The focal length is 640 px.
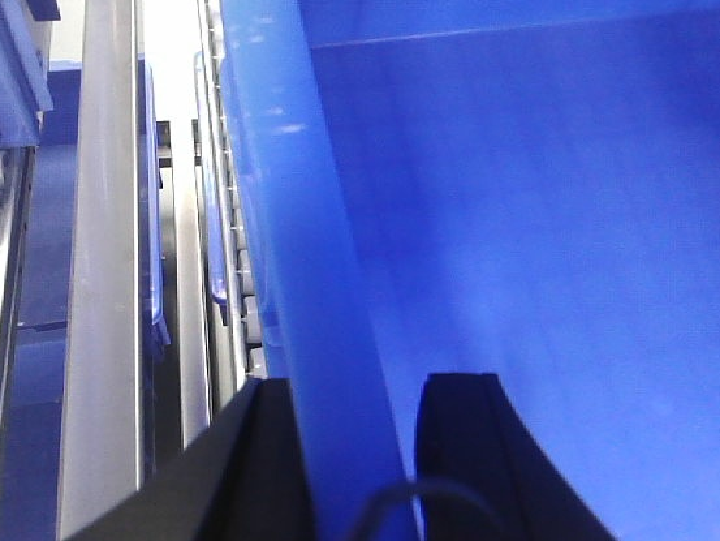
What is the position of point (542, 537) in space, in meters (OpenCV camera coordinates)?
(0.020, 0.029, 0.073)

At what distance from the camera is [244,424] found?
0.098m

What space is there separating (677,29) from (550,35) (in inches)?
2.83

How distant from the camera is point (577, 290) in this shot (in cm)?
29.2

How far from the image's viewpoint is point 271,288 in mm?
115

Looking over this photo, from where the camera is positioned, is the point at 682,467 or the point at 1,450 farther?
the point at 1,450

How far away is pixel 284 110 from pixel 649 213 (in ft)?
0.769

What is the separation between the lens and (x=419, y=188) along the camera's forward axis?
30.0 cm

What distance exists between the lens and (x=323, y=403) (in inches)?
3.70

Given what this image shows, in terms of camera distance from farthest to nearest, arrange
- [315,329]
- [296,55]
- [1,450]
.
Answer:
1. [1,450]
2. [296,55]
3. [315,329]

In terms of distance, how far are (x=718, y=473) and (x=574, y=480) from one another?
62 mm

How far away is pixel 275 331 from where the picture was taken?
10.7cm

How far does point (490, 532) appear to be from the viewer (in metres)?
0.074

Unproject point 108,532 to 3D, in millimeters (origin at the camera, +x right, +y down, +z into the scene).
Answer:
(-27, 28, 71)

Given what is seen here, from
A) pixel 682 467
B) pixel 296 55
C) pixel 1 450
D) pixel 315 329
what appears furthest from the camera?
pixel 1 450

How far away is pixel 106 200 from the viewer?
0.397 m

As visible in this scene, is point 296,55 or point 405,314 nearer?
point 296,55

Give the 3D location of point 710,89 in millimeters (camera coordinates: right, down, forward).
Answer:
(182, -94, 333)

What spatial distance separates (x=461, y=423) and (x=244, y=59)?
0.090m

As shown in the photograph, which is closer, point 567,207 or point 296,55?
point 296,55

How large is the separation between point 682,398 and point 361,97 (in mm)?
199

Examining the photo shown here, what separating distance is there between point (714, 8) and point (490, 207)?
18.0 centimetres

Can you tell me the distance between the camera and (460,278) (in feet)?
0.942
